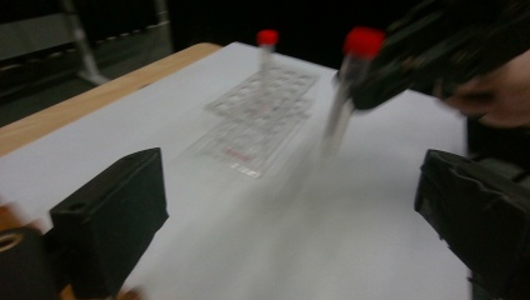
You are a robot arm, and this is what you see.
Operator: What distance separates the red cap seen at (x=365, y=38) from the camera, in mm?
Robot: Looks like 169mm.
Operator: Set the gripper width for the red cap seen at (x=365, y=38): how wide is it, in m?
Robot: About 0.021m across.
